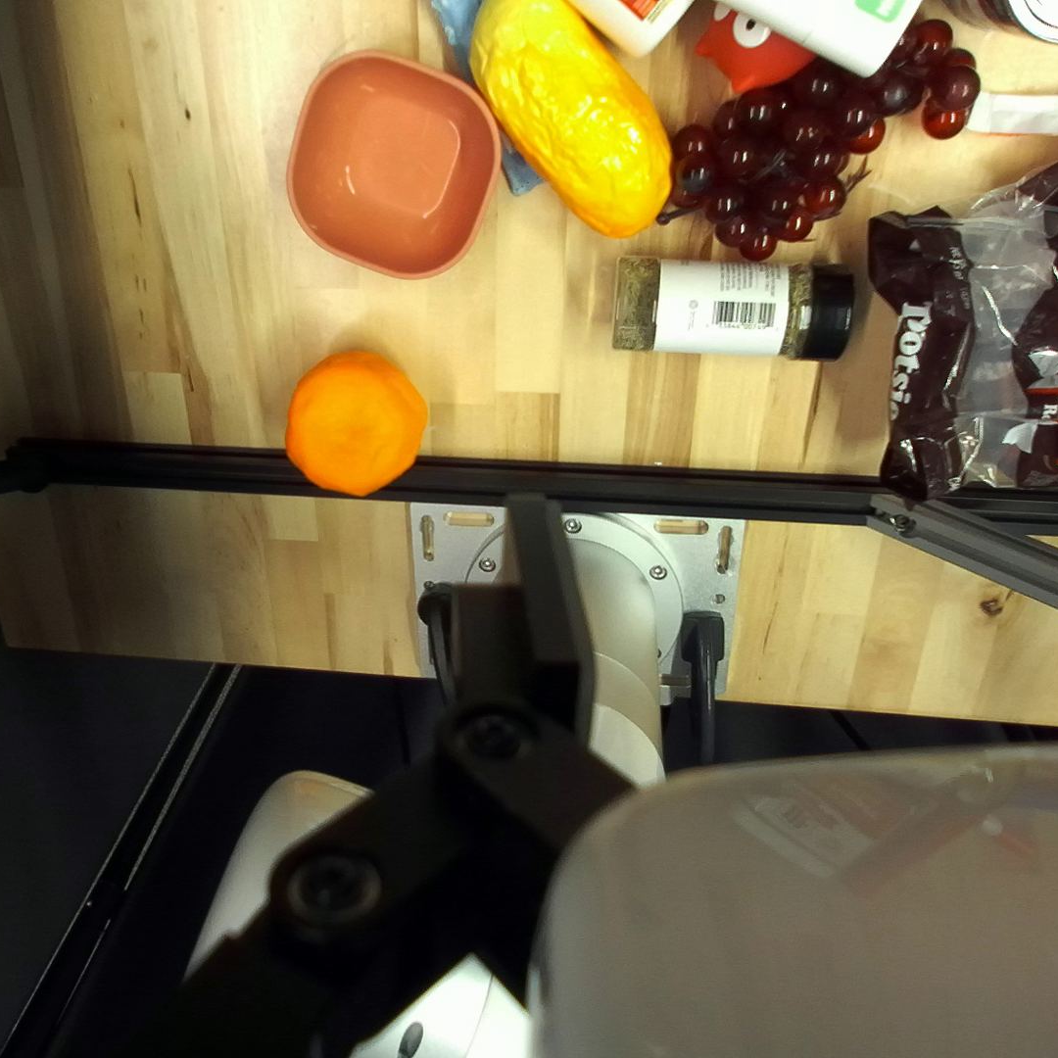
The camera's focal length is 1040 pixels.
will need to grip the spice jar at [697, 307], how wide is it 4 centimetres
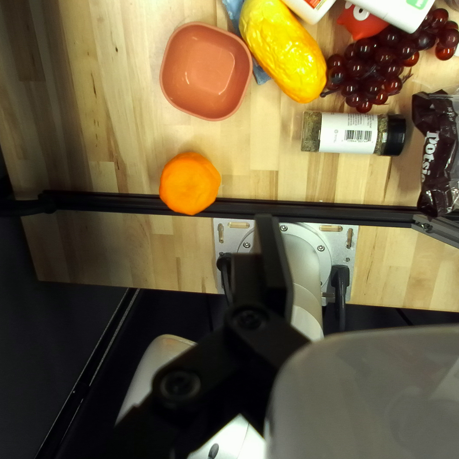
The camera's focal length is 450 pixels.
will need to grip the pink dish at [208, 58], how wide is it 10 centimetres
